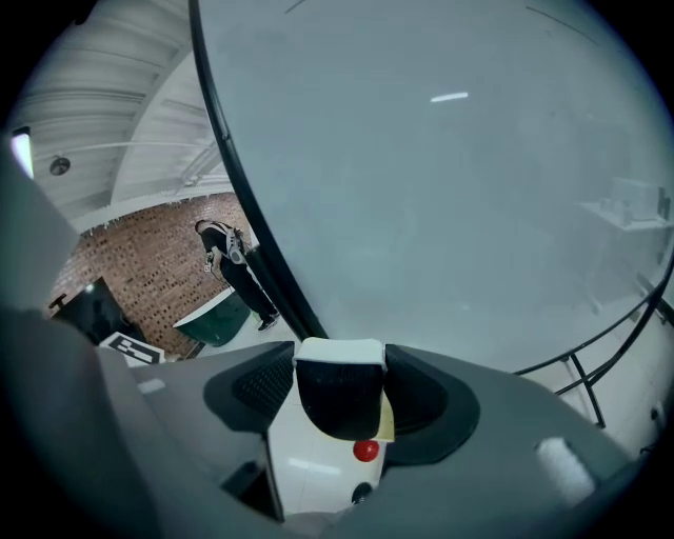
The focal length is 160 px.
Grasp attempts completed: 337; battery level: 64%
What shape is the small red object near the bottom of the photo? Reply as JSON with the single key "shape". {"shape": "round"}
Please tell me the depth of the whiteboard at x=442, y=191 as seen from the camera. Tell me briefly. Looks like 84 mm.
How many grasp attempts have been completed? 337 grasp attempts
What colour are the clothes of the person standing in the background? The person is wearing black clothes.
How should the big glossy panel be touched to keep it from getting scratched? Gently, with soft contact only.
